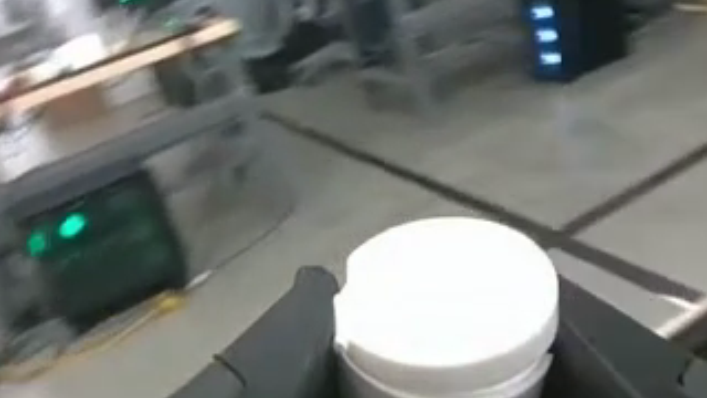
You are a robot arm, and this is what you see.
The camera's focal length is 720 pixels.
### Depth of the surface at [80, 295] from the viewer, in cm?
About 272.7 centimetres.

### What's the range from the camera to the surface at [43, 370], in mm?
About 2550 millimetres.

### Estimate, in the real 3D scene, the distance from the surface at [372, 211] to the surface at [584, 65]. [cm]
About 141.8 centimetres.

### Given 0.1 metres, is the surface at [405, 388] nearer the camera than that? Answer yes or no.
Yes.

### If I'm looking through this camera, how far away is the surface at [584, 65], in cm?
About 347.3 centimetres.

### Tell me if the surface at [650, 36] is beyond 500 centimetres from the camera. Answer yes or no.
No.

